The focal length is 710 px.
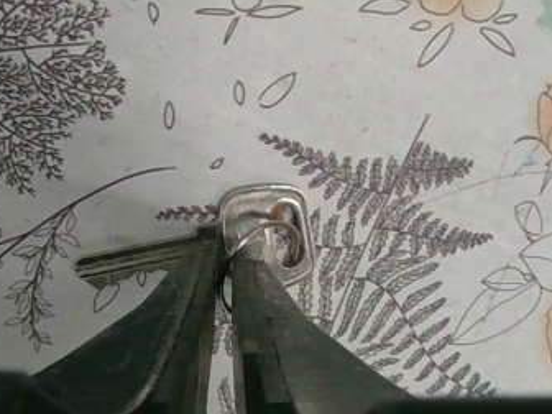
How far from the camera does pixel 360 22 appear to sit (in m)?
0.149

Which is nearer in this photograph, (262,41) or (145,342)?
(145,342)

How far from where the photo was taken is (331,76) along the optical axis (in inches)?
5.97

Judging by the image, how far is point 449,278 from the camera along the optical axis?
17.3 centimetres

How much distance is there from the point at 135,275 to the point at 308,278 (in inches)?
1.57

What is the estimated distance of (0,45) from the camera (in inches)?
5.38

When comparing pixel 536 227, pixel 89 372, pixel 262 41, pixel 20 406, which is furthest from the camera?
pixel 536 227

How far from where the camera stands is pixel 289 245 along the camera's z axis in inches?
6.38

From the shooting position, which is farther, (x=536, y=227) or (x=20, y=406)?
(x=536, y=227)

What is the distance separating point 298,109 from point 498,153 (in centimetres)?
4.8

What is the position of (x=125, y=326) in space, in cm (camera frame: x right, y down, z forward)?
(-2.2, 1.7, 10.0)

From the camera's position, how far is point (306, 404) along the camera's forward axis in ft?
0.241

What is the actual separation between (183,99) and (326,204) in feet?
0.132

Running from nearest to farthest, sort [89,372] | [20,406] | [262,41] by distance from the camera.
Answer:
[20,406]
[89,372]
[262,41]

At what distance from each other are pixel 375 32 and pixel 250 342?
80 mm

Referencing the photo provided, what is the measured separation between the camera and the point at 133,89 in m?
0.145

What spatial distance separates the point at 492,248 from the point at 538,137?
0.028 meters

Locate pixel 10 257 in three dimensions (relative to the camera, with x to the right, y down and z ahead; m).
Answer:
(-0.058, 0.011, 0.151)

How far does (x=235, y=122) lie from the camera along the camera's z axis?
5.94 inches

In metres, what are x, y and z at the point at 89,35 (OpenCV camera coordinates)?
(-0.038, -0.035, 0.139)

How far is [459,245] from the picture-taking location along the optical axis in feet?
0.560

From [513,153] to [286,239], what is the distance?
56mm

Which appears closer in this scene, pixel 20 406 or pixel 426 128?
pixel 20 406
